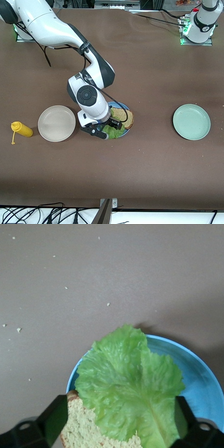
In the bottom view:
To be aimed dead at the bread located at (88, 429), I should move in my camera view down.
Horizontally, the plate located at (205, 385) is offset from the gripper to the right.
To center the lettuce located at (129, 385) on the tool axis, the gripper moves 5mm right and 14mm up.
Relative to the jaws, the side-to-side position of the bread located at (88, 429) is 41mm left.
